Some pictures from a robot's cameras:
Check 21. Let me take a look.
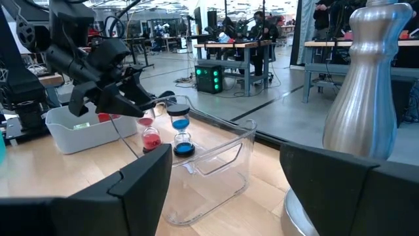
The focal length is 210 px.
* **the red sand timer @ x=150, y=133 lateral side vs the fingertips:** left
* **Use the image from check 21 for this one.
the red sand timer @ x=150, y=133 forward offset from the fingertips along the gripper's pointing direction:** 29.9 centimetres
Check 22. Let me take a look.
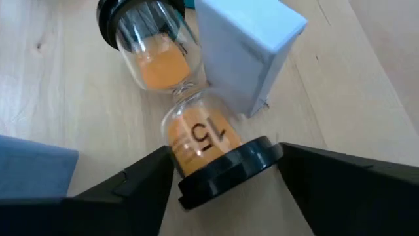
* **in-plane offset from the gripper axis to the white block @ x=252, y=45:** 0.2 centimetres to the right and 5.3 centimetres up
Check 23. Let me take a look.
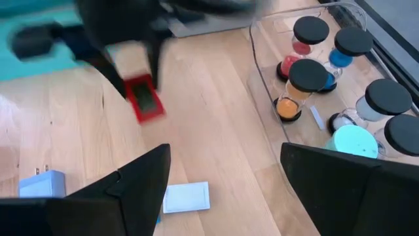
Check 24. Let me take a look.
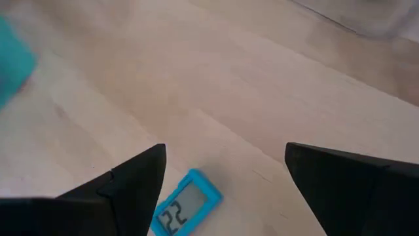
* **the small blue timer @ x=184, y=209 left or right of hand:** left
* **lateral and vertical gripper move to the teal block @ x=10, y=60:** 25.6 centimetres to the left and 3.0 centimetres up
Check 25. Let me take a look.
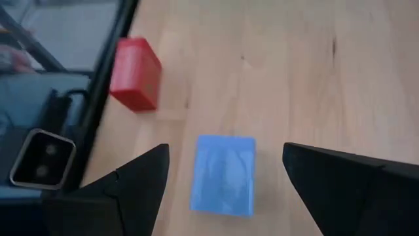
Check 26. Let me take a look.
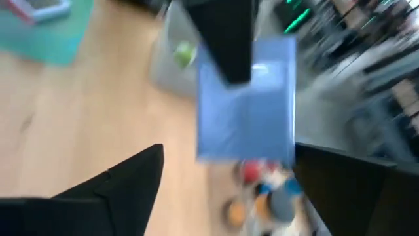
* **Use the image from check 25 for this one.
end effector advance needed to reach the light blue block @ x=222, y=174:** 3.1 centimetres
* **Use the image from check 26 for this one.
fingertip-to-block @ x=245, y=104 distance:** 2.7 centimetres
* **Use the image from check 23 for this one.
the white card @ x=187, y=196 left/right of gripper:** left
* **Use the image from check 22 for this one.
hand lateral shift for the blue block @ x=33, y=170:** 8.6 centimetres to the left
